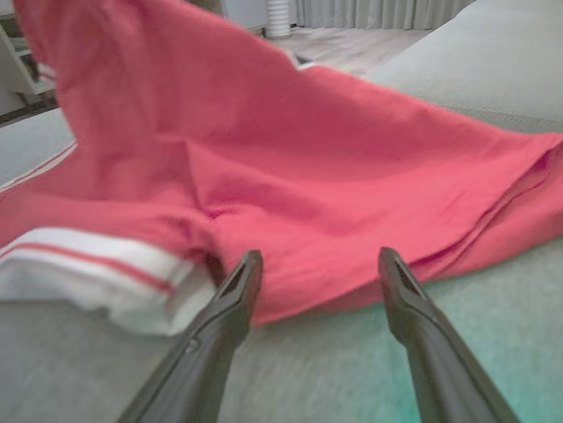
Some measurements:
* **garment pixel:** (321, 177)
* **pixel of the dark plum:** Not in the image.
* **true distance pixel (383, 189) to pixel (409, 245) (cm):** 5.2
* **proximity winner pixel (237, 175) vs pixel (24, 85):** pixel (237, 175)
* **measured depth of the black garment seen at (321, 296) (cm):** Not in this picture.
